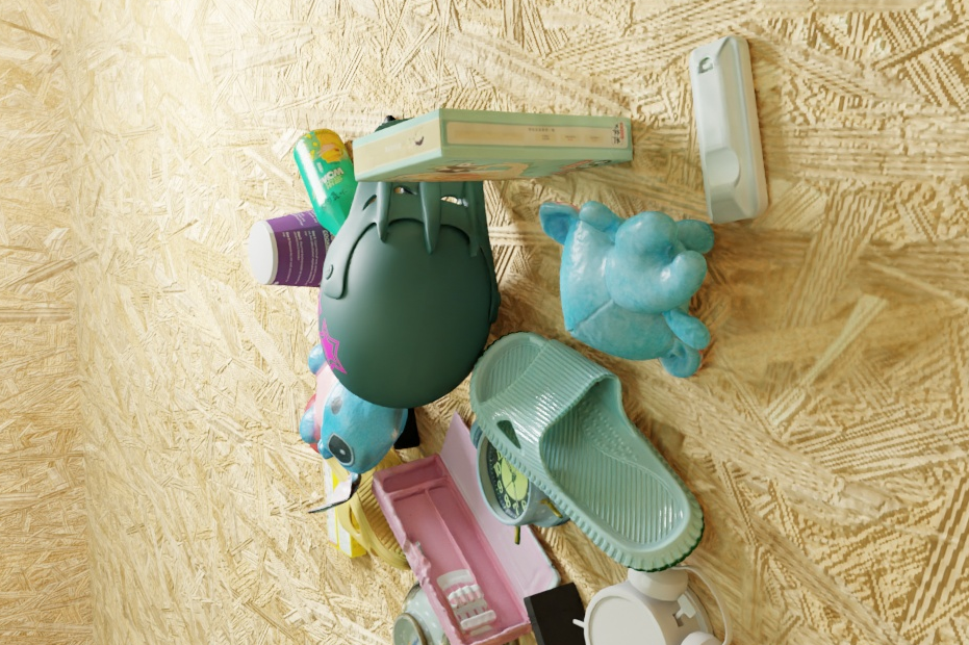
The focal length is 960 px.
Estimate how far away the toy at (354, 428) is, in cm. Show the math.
Edges: (321, 346), (321, 511)
True size across the view: about 19.8 cm
Size in pixels = 511 - 346 = 165 px
Depth = focal length * true size / size in pixels = 960 * 19.8 / 165 = 115.2 cm
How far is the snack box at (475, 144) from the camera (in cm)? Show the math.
Edges: (351, 144), (632, 144)
True size across the view: about 23.9 cm
Size in pixels = 632 - 351 = 281 px
Depth = focal length * true size / size in pixels = 960 * 23.9 / 281 = 81.7 cm
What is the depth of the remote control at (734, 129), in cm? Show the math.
Edges: (717, 39), (738, 219)
True size across the view: about 13.4 cm
Size in pixels = sqrt((738 - 717)^2 + (219 - 39)^2) = 181 px
Depth = focal length * true size / size in pixels = 960 * 13.4 / 181 = 71.1 cm
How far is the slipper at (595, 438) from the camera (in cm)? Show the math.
Edges: (489, 347), (697, 545)
True size across the view: about 24.9 cm
Size in pixels = sqrt((697 - 489)^2 + (545 - 347)^2) = 287 px
Depth = focal length * true size / size in pixels = 960 * 24.9 / 287 = 83.3 cm
